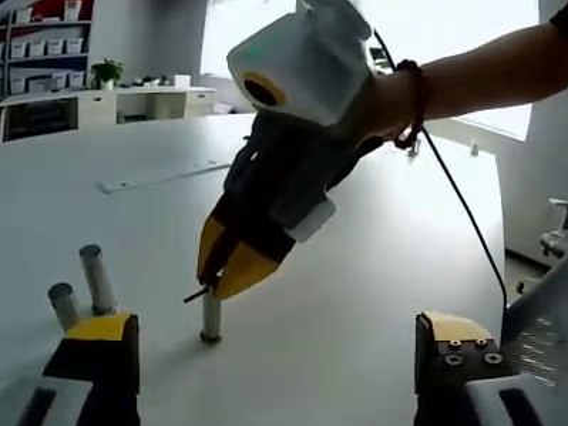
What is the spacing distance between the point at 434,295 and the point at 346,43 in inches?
11.59

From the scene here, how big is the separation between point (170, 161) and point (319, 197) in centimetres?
54.0

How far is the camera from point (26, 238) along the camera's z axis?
0.283 metres

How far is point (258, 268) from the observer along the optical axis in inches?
7.43

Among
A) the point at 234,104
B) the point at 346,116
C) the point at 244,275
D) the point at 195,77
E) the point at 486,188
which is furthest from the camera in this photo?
the point at 195,77

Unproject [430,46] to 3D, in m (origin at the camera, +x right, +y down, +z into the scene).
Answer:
(1.264, -1.369, 2.041)

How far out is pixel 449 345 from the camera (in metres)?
0.083

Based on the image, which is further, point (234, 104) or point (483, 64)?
point (234, 104)

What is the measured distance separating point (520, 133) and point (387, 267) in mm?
2300

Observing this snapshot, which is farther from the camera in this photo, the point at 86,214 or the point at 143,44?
the point at 143,44

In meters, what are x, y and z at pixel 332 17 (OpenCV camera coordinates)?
(0.025, -0.094, 0.124)

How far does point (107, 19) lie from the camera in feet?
12.500

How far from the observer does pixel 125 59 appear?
440.4cm

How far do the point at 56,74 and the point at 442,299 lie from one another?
5588mm

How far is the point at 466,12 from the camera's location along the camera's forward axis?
5.629ft

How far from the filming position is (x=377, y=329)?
26.1 cm

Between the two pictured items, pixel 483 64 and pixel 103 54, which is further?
pixel 103 54

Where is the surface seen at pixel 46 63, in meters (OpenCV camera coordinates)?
(-3.896, -2.356, 3.312)

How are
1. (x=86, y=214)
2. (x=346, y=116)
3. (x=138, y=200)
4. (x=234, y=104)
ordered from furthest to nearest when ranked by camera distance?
(x=234, y=104)
(x=138, y=200)
(x=86, y=214)
(x=346, y=116)

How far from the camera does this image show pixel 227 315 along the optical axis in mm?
258

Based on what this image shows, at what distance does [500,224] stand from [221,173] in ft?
2.011

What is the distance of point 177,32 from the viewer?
4342 millimetres

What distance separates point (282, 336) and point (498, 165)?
242.0 centimetres
